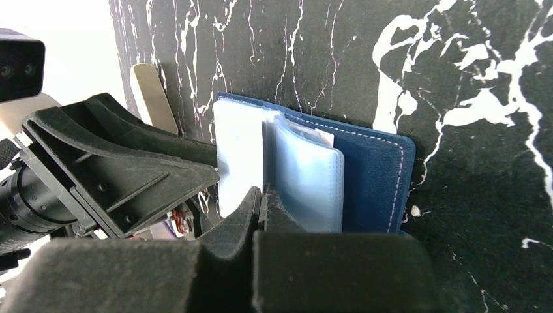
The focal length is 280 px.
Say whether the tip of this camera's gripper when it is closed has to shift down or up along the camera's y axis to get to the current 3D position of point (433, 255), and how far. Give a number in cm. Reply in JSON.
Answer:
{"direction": "down", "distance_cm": 2.1}

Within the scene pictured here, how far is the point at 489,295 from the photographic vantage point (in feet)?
0.322

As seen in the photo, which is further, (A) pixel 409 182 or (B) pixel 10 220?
(B) pixel 10 220

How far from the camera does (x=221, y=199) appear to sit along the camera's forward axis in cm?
23.2

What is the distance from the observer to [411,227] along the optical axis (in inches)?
4.60

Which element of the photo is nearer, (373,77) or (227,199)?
(373,77)

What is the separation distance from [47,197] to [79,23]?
47.1 centimetres

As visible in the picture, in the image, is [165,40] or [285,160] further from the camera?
[165,40]

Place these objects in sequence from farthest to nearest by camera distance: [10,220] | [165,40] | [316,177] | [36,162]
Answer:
[165,40] > [10,220] > [36,162] > [316,177]

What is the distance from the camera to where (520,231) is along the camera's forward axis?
0.285ft

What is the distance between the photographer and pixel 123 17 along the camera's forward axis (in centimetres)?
42.9

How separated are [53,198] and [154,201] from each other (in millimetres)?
77

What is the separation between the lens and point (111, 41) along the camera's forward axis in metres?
0.552

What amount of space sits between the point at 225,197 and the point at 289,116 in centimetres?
9.8

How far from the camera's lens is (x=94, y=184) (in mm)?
187

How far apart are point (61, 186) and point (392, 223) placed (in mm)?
201

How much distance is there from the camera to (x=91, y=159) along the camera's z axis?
18.6 cm

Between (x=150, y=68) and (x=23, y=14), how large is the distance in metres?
0.332

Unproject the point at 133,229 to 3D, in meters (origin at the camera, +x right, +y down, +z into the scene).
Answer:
(-0.100, 0.049, 0.195)

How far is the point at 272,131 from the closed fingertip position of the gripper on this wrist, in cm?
3.7

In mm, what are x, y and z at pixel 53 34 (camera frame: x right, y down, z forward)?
(-406, -226, 508)

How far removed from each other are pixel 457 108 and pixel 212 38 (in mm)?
181

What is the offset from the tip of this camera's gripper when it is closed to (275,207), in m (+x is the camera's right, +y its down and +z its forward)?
(0.007, 0.001, -0.040)

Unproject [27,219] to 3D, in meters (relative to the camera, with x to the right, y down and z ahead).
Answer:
(-0.190, 0.046, 0.213)

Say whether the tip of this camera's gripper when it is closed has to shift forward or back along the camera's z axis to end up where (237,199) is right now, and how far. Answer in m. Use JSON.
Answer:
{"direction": "forward", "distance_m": 0.064}

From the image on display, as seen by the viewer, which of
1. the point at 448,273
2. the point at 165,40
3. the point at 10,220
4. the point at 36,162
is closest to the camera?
the point at 448,273

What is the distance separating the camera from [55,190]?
187 millimetres
